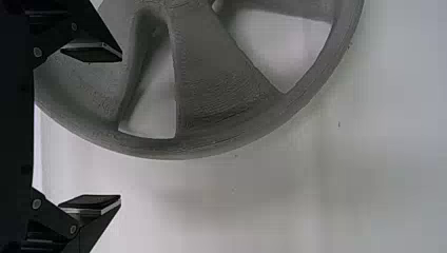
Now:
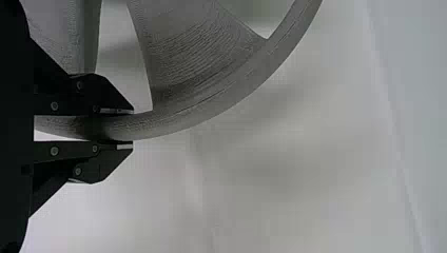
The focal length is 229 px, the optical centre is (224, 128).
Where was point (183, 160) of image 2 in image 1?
[302, 224]
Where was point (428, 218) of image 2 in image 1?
out of view
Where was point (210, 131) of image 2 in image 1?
[342, 193]
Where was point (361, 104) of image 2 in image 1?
out of view
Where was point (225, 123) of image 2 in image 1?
[364, 187]
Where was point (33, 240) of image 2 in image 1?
out of view
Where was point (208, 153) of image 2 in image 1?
[335, 222]
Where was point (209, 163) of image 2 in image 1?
[334, 236]
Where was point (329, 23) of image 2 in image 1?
out of view
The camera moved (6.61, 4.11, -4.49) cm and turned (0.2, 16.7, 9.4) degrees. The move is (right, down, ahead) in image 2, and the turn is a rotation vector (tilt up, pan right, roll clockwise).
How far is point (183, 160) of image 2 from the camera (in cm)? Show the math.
In image 1: (302, 224)
Lens distortion: small
With the camera's turn undone = (302, 224) rotated by (-0.2, -16.7, -9.4) degrees = (246, 211)
Disparity in x = 246 − 183 = 63 px
Pixels from centre = 246 − 224 = 22 px
Depth = (focal length × move right − pixels from centre × move ahead) / disparity = (229 × 6.61 − 22 × (-4.49)) / 63 = (1513.69 − (-98.78)) / 63 = 1612.47 / 63 = 25.6 cm
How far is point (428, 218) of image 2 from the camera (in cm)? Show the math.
In image 1: out of view, so can't triangulate
Depth by eye ≈ 32.1 cm
